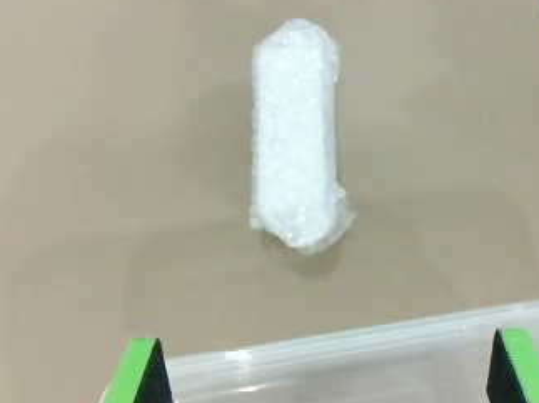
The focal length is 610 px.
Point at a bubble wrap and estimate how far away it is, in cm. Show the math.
Location: (297, 197)
Endpoints: (254, 136), (334, 136)
Apparent span = 334 - 254 = 80 px
Actual span ~ 5.7 cm
Depth = focal length * actual span / apparent span = 610 * 5.7 / 80 = 43.5 cm
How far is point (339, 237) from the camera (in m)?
0.49
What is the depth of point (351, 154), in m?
0.51
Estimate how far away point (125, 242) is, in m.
0.48
